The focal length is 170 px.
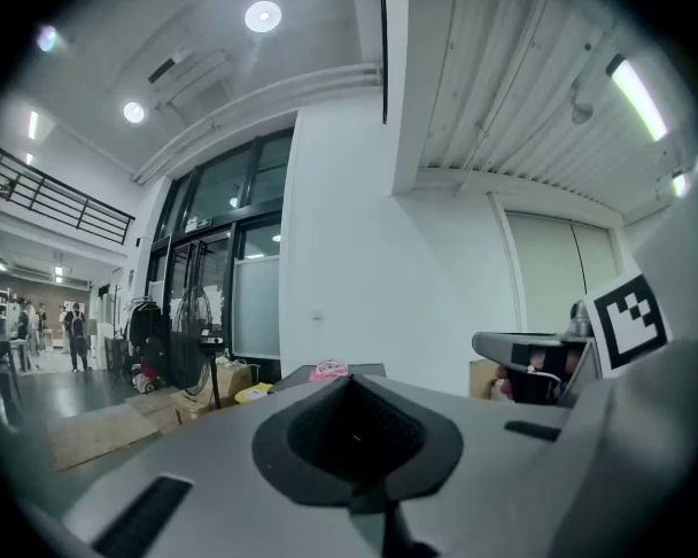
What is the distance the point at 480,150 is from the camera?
1.176m

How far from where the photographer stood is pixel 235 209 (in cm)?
221.8

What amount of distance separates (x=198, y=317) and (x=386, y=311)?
258.8cm

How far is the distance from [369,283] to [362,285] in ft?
0.207

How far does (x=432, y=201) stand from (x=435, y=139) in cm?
58.8

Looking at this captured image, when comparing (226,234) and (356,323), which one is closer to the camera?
(356,323)

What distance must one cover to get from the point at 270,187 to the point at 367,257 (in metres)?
2.006

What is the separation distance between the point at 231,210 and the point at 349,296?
7.406ft

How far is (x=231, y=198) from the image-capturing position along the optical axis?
7.951ft

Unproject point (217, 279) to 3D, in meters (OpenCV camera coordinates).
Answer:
(-1.872, -0.010, 2.120)

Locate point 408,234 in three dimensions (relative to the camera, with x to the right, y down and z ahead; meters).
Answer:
(0.546, -0.412, 1.544)

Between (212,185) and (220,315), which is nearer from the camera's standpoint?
(220,315)

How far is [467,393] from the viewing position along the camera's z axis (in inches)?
46.70

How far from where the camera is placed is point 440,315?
4.484 ft

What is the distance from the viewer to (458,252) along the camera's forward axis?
4.781 feet

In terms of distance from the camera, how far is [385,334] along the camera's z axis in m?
1.395

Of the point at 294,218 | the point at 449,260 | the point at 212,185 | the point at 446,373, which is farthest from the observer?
the point at 212,185

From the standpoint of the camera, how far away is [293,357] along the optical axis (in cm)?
145.1

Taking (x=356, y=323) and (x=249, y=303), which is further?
(x=249, y=303)

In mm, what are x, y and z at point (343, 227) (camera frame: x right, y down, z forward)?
(-49, -493, 1638)

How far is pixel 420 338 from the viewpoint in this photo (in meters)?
1.350

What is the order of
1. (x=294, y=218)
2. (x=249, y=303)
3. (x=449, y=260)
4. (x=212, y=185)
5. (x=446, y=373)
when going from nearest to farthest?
(x=446, y=373), (x=449, y=260), (x=294, y=218), (x=249, y=303), (x=212, y=185)

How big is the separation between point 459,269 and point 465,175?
3.358 feet
